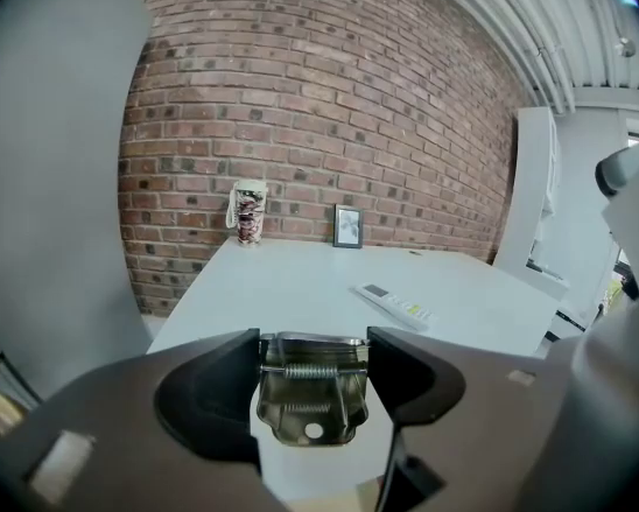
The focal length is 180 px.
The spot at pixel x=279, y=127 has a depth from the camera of 0.471 metres.
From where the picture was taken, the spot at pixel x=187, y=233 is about 0.514 metres away.
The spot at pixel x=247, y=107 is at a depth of 0.419 metres.
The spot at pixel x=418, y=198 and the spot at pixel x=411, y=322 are 0.644 metres apart.
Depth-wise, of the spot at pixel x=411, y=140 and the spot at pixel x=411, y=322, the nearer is the spot at pixel x=411, y=322.
